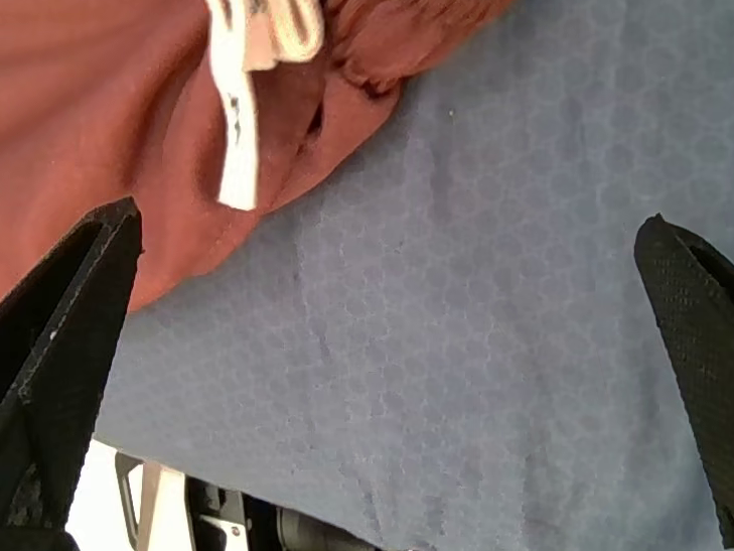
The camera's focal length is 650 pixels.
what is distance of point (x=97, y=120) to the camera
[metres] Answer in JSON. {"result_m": 0.189}
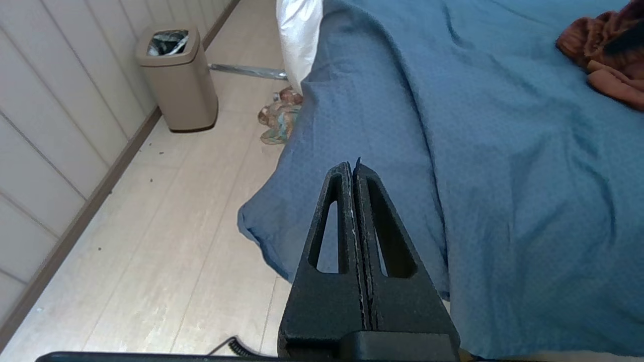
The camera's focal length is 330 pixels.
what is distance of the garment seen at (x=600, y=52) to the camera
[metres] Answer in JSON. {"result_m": 0.388}
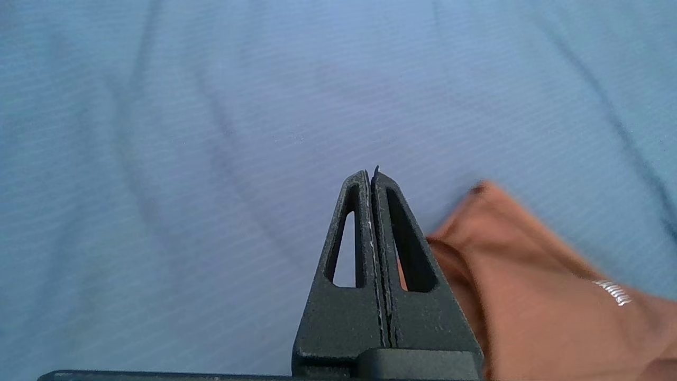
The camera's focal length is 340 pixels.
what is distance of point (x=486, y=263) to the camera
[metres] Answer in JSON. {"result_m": 0.216}
